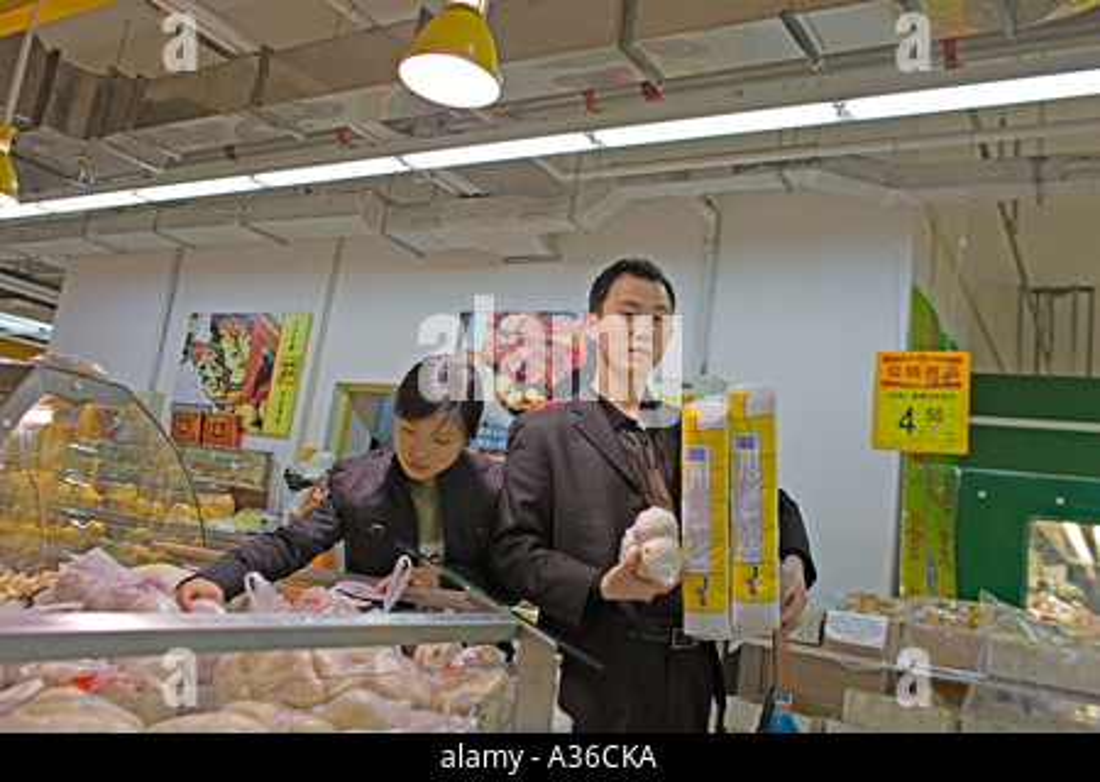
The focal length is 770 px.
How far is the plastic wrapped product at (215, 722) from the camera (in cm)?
88.0
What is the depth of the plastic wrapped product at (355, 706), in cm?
96.3
